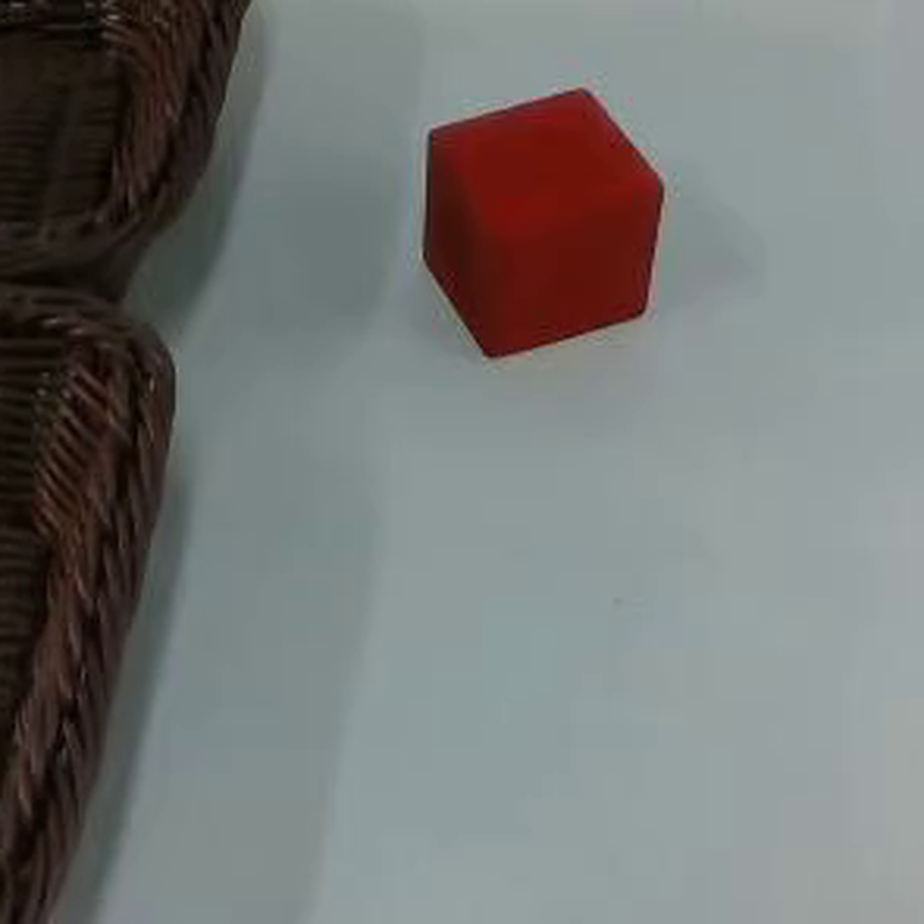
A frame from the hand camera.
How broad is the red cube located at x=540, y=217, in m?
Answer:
Best guess: 0.073 m.
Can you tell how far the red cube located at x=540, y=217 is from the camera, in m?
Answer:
It's 0.510 m away.
